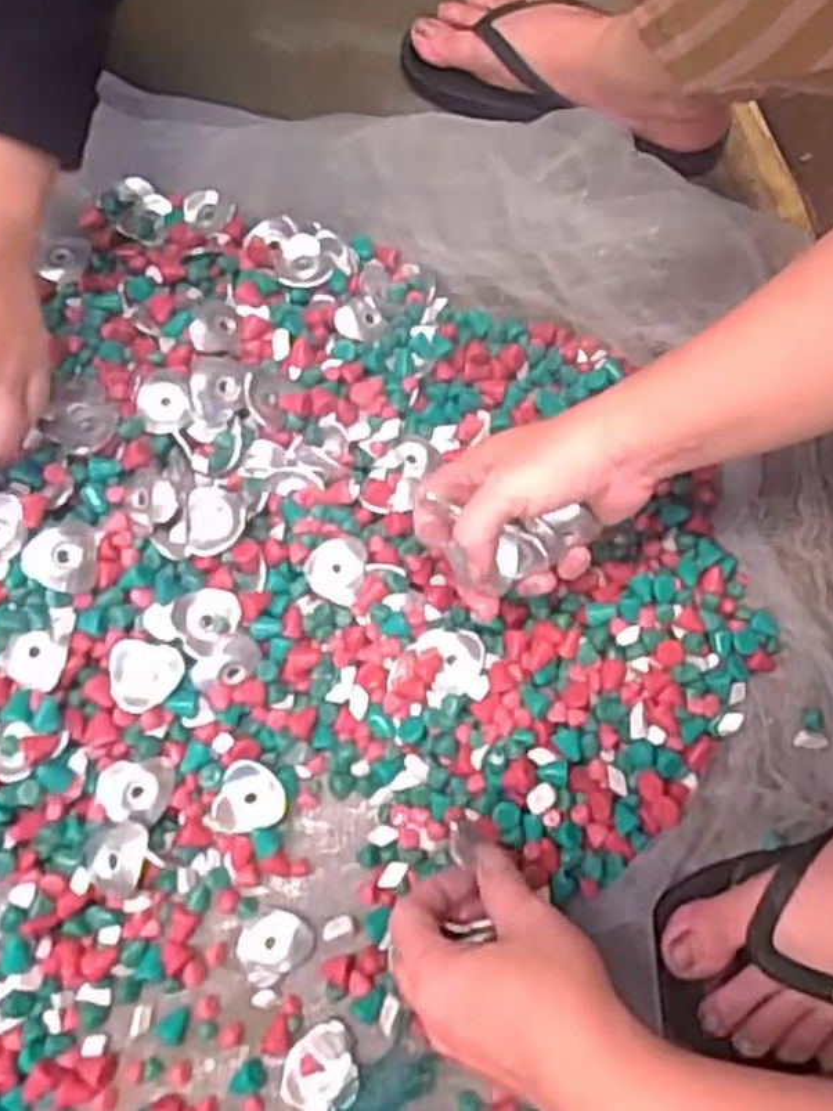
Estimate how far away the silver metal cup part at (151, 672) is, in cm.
49.4
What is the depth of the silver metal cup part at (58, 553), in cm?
50.3
